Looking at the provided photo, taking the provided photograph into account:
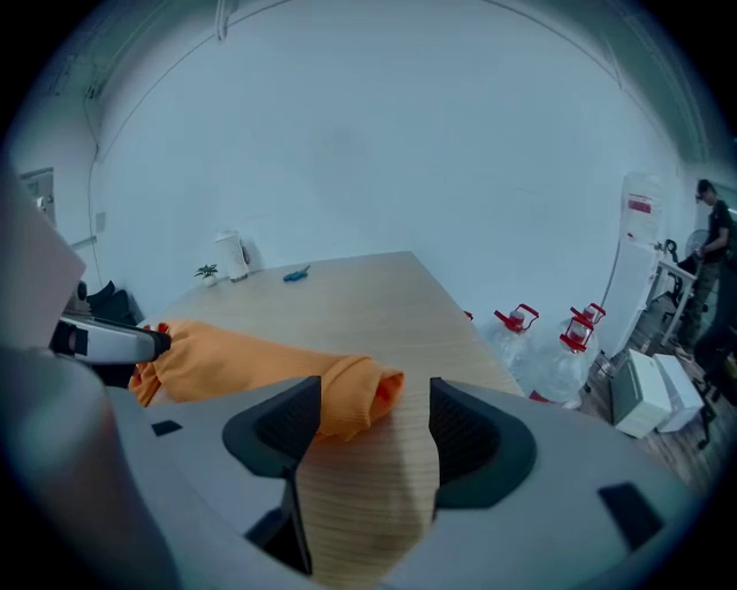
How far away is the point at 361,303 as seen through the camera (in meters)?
0.314

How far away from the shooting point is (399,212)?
573 mm

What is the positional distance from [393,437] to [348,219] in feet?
2.016

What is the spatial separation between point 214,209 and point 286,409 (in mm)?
900

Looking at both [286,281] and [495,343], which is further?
[495,343]

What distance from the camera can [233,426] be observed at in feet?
0.131

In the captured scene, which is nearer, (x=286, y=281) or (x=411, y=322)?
(x=411, y=322)

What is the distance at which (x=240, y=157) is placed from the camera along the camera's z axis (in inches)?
18.63

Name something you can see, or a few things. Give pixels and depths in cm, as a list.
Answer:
- cuff (359,392): 13.4 cm

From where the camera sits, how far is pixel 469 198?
0.536 metres

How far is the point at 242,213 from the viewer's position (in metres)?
0.573

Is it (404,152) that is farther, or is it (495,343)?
(495,343)

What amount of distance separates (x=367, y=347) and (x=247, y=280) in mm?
581

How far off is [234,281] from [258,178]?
0.405 metres

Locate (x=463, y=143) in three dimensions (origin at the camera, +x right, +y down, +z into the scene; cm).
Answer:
(32.9, -52.9, 45.2)

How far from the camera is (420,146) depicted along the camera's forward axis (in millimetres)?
472

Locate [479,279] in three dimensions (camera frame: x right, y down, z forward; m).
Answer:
(0.465, -0.065, 0.664)

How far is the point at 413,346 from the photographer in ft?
0.662
